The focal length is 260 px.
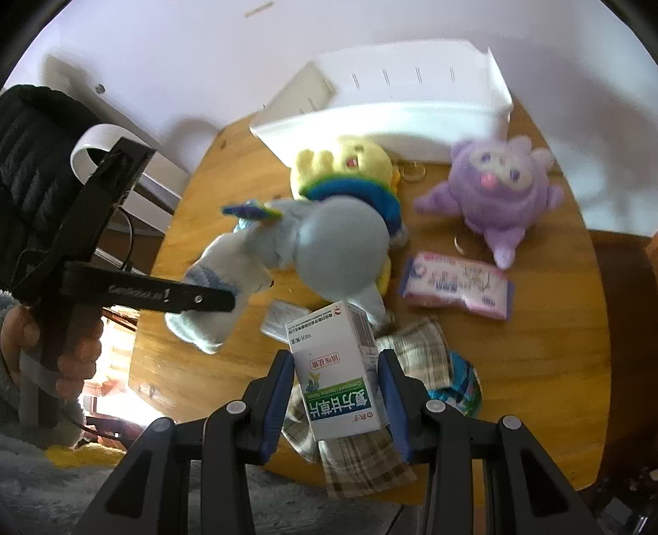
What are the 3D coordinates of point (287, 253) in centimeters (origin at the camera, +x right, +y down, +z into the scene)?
(-2.9, -1.0, 18.3)

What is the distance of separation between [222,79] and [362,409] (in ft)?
2.04

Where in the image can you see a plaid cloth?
(409, 359)

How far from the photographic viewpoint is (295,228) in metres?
0.18

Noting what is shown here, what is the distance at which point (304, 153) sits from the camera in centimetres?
24.4

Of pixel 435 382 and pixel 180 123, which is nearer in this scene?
pixel 435 382

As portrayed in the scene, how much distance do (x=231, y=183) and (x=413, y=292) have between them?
32.9cm

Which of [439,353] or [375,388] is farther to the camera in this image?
[439,353]

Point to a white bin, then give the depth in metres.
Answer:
(396,117), 0.202 metres

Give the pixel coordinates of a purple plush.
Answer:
(498, 193)

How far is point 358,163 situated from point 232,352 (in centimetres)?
21.1

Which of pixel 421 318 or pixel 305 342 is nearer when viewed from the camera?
pixel 305 342

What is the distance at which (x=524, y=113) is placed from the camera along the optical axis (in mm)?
226

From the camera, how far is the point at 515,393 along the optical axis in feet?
0.42

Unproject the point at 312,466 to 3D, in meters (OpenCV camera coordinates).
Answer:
(-0.014, 0.155, 0.162)

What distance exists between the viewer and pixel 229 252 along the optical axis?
173mm

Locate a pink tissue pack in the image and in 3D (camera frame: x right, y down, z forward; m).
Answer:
(456, 284), at (0.085, 0.011, 0.162)

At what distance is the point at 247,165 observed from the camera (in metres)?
0.38

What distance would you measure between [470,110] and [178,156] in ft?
2.52

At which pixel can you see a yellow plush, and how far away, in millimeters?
[345,159], 220 millimeters

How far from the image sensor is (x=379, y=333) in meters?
0.18

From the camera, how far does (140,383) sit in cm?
28.2
